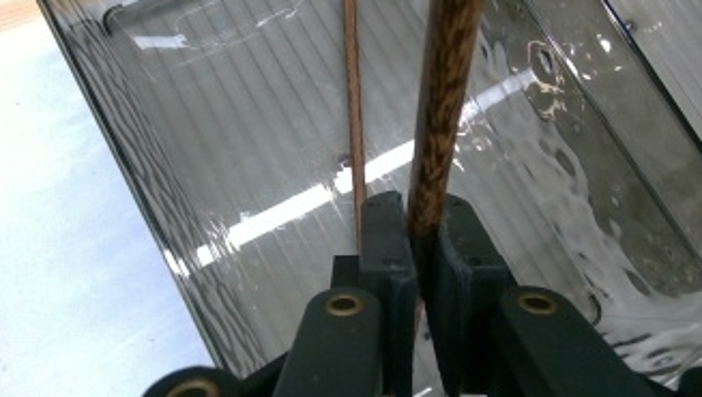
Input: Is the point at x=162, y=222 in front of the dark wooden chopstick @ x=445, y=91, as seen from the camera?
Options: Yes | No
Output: No
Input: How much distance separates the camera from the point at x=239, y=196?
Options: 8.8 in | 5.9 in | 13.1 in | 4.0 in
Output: 8.8 in
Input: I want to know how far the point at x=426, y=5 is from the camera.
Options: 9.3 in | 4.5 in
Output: 9.3 in
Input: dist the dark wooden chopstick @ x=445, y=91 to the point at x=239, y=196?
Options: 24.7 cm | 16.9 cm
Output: 16.9 cm
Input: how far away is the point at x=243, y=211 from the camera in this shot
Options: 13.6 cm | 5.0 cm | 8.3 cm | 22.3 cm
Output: 22.3 cm
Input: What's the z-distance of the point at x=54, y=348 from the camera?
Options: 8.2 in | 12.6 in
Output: 8.2 in
